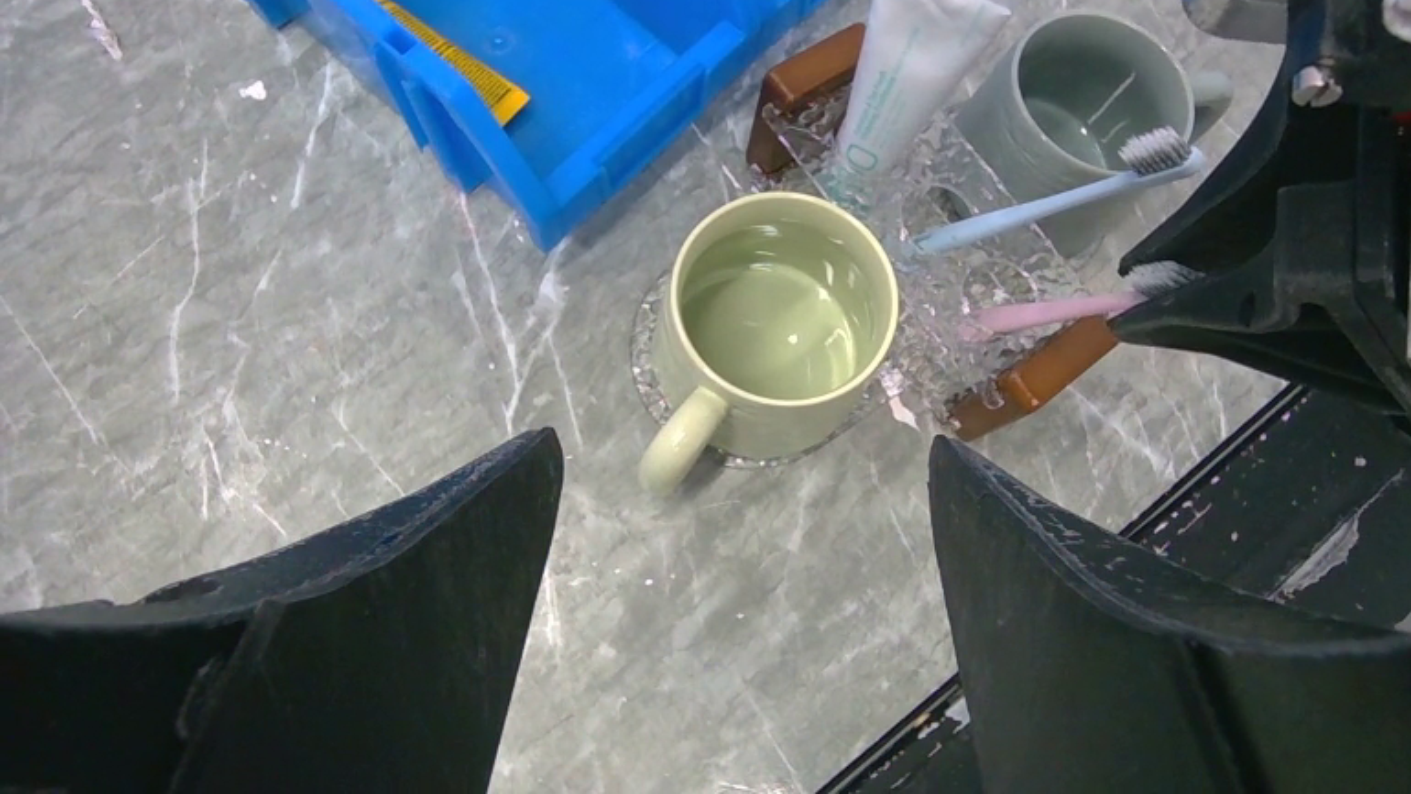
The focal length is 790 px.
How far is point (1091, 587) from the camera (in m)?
0.078
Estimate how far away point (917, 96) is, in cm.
31.6
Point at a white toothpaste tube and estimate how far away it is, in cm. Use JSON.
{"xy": [940, 6], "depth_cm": 28.1}
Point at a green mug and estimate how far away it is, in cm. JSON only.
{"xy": [779, 318], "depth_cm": 39.7}
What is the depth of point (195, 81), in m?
0.395
